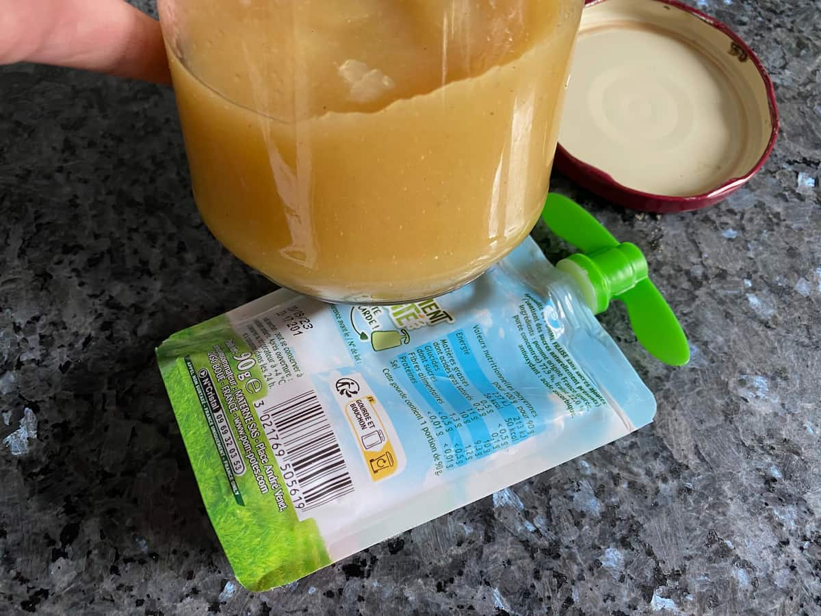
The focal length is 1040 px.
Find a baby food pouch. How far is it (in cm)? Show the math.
Position in the image: (387, 408)
Endpoints: (190, 457), (621, 354)
Span in the image = √((621 − 190)² + (457 − 354)²) = 443 px
True span ≈ 10.5 cm
Depth = focal length × true span ÷ span in the image = 1040 × 10.5 ÷ 443 = 24.7 cm
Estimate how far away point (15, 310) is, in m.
0.275
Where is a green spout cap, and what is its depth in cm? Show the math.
Position in the image: (616, 278)
Endpoints: (549, 196), (686, 362)
Span in the image = √((686 − 549)² + (362 − 196)²) = 215 px
True span ≈ 5.7 cm
Depth = focal length × true span ÷ span in the image = 1040 × 5.7 ÷ 215 = 27.6 cm
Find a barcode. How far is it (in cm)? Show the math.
Position in the image: (307, 451)
Endpoints: (287, 400), (328, 502)
Span in the image = √((328 − 287)² + (502 − 400)²) = 110 px
True span ≈ 2.5 cm
Depth = focal length × true span ÷ span in the image = 1040 × 2.5 ÷ 110 = 23.6 cm
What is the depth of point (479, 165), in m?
0.213
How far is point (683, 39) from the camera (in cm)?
33.3
